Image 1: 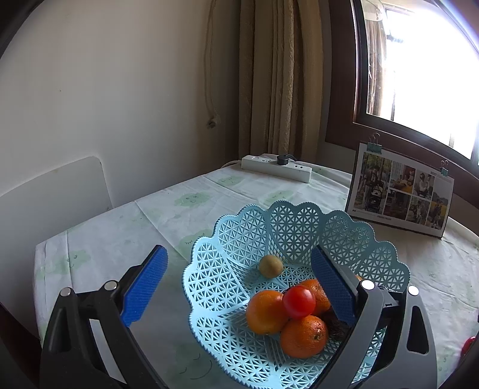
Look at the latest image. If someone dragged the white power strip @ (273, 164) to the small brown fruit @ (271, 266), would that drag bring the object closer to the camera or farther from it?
closer

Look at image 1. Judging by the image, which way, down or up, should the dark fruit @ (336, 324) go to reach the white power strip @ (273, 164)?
up

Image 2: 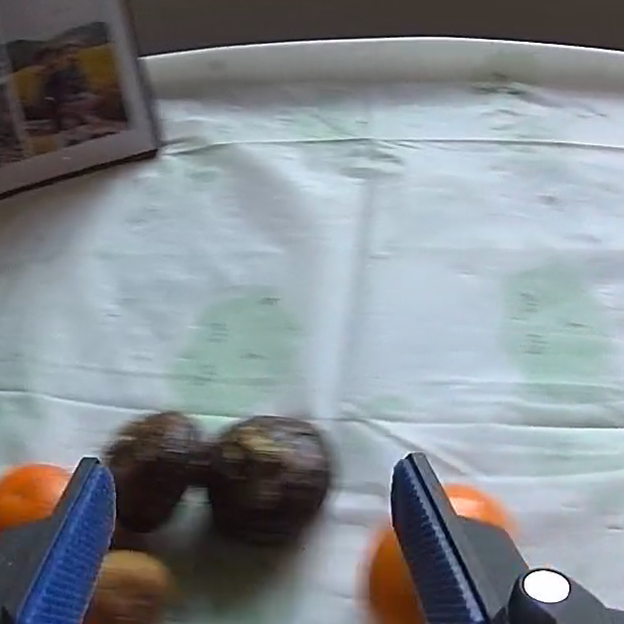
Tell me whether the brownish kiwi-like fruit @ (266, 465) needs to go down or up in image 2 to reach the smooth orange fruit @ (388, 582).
down

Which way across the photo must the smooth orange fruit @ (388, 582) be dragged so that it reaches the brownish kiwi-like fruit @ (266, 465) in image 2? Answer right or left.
left

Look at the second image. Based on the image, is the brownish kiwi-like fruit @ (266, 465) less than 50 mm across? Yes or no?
yes

